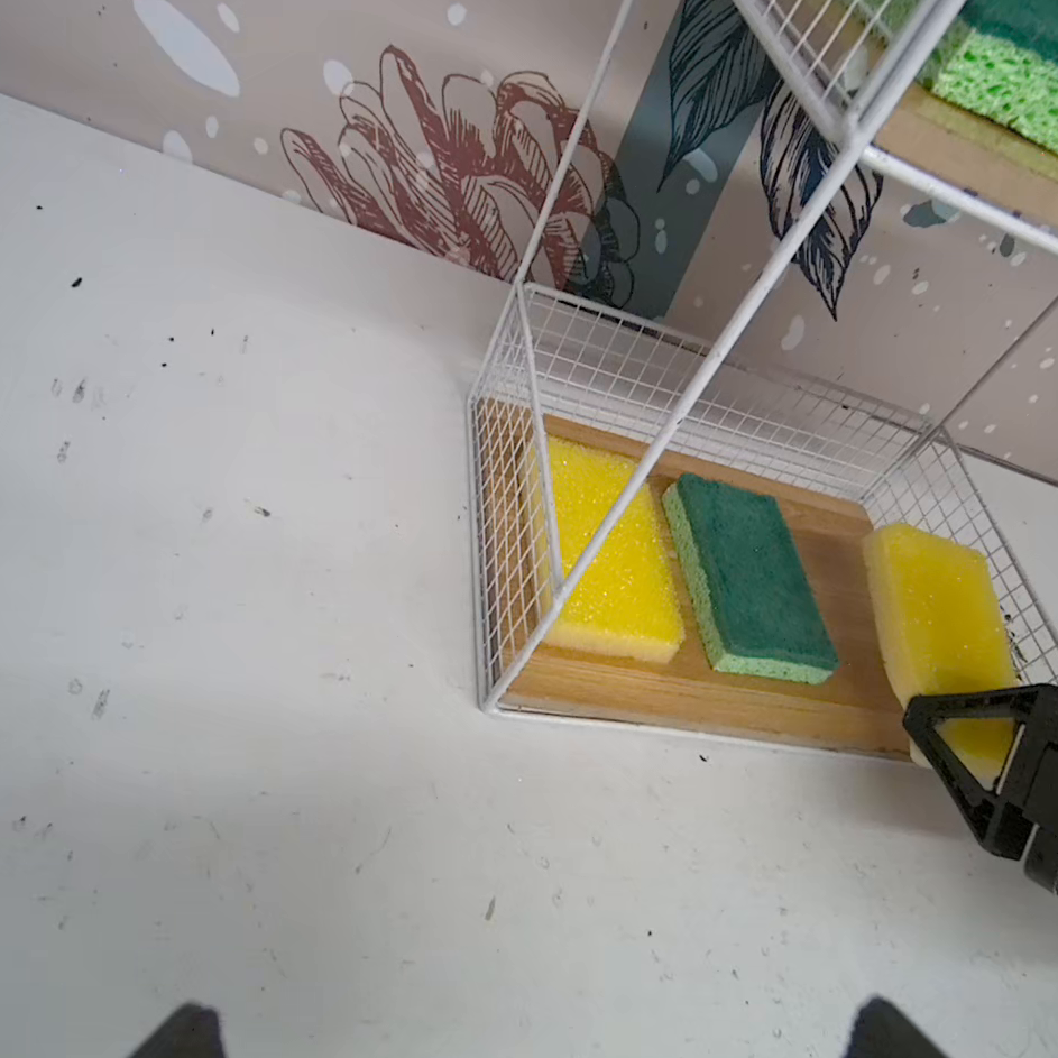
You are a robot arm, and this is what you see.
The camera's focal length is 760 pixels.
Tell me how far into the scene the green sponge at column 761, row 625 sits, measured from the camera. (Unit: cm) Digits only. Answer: 39.0
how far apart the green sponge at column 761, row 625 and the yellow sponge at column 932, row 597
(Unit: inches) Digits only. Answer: 3.4
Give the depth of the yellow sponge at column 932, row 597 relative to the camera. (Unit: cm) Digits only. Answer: 38.5
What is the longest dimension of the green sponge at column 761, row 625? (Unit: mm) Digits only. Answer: 121
